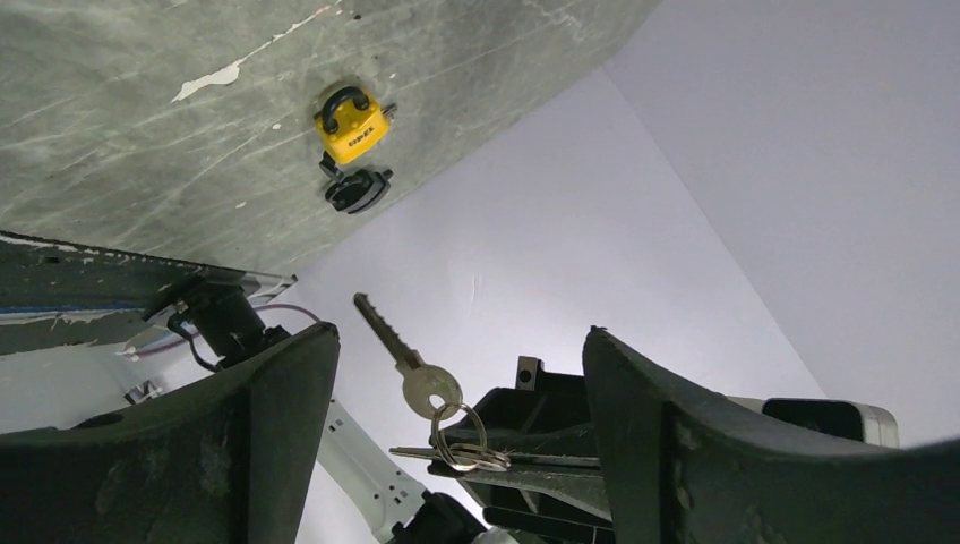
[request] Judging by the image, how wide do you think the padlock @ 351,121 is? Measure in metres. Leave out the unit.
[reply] 0.047
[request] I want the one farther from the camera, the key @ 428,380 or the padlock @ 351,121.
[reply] padlock
